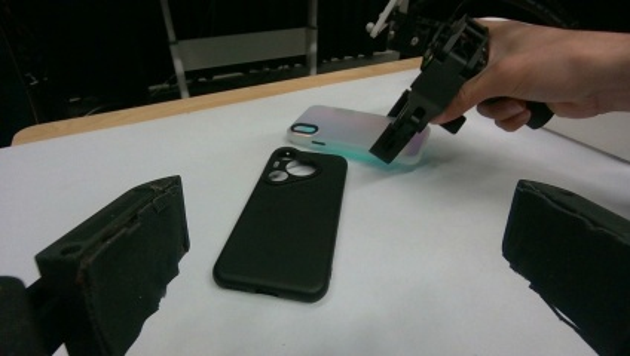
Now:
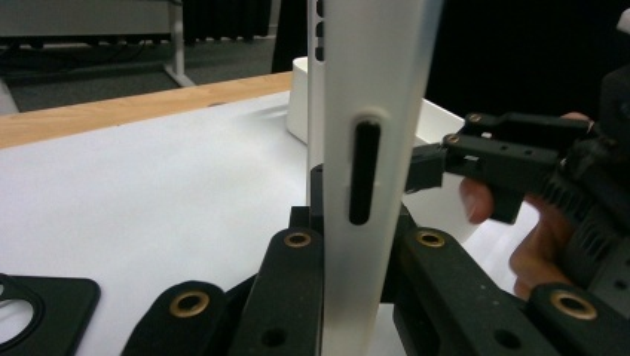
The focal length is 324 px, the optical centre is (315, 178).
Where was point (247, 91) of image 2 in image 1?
[402, 67]
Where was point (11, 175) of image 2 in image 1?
[269, 110]
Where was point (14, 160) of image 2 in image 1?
[267, 103]
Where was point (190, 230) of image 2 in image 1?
hidden
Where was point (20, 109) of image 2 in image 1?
hidden
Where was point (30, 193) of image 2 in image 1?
[283, 118]
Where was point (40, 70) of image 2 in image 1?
hidden
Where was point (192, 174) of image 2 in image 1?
[382, 111]
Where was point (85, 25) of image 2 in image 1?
[245, 55]
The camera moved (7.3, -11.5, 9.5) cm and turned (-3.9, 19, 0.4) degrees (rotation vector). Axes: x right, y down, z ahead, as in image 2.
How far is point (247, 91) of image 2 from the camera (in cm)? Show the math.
Same point in image 1: (402, 67)
Lens distortion: small
With the camera's turn undone = (402, 67) rotated by (3.9, -19, -0.4) degrees = (292, 45)
Parallax in y = 45 - 91 = -46 px
Pixels from centre = 45 - 178 = -133 px
Depth = (focal length * move down - pixels from centre * move ahead) / parallax = (324 * (-11.5) - (-133) * 9.5) / (-46) = (-3726 - (-1263.5)) / (-46) = -2462.5 / (-46) = 53.5 cm
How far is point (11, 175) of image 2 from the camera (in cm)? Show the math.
Same point in image 1: (269, 110)
Lens distortion: small
With the camera's turn undone = (269, 110) rotated by (3.9, -19, -0.4) degrees = (147, 78)
Parallax in x = 147 - 11 = 136 px
Pixels from centre = 147 - 315 = -168 px
Depth = (focal length * move right - pixels from centre * move ahead) / parallax = (324 * 7.3 - (-168) * 9.5) / 136 = (2365.2 - (-1596)) / 136 = 3961.2 / 136 = 29.1 cm
